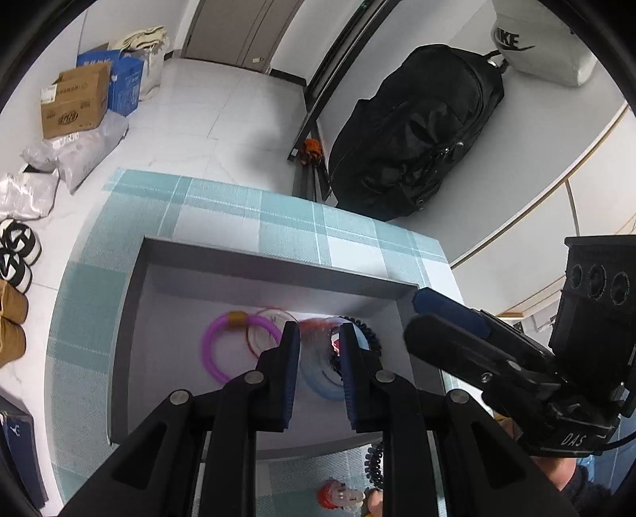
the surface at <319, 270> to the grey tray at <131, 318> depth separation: 0.051 m
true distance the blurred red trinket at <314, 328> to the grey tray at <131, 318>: 0.118 m
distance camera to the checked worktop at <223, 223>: 0.197 m
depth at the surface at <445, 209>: 0.443 m
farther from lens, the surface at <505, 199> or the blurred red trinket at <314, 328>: the surface at <505, 199>
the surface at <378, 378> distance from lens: 0.075 m
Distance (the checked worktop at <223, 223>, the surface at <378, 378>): 0.177 m
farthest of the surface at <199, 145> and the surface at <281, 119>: the surface at <281, 119>
